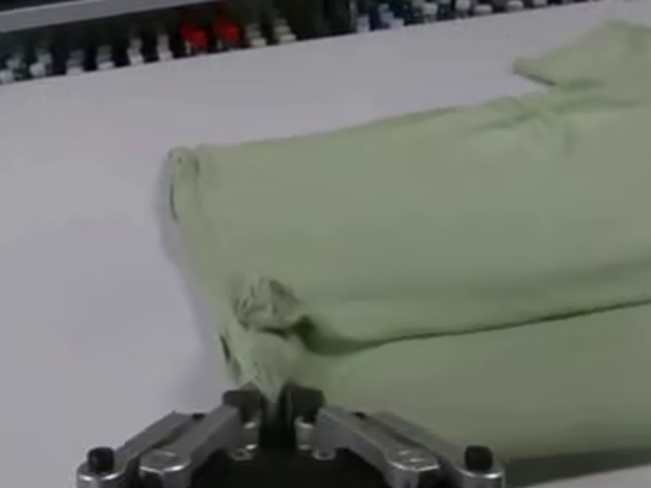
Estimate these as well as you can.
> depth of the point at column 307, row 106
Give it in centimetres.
approximately 53.1 centimetres
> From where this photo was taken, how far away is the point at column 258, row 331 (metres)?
approximately 0.284 metres
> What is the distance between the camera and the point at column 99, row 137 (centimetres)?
approximately 48.8 centimetres
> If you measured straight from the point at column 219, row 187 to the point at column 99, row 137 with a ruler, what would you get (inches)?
approximately 6.1 inches
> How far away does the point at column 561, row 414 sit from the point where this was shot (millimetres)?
approximately 263 millimetres
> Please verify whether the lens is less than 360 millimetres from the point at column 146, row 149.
no
